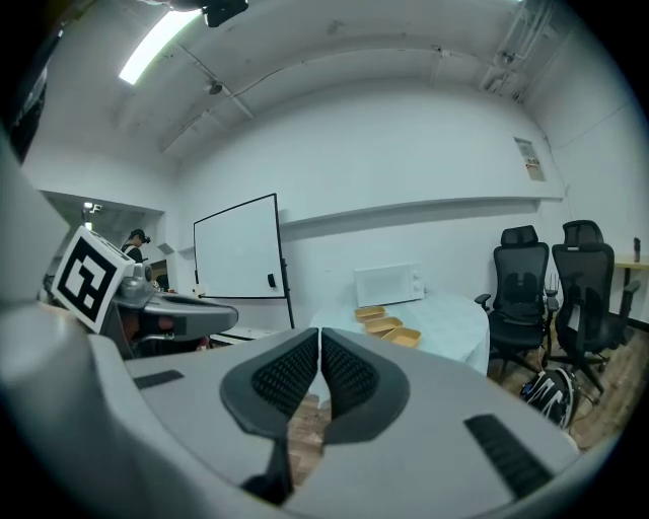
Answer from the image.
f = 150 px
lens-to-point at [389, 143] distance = 1.2 m
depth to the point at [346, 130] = 1.2 m
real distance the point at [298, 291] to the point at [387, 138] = 1.7 m
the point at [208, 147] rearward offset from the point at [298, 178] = 0.4 m
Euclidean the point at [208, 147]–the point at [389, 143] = 2.5 m
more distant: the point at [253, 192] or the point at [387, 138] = The point at [253, 192]
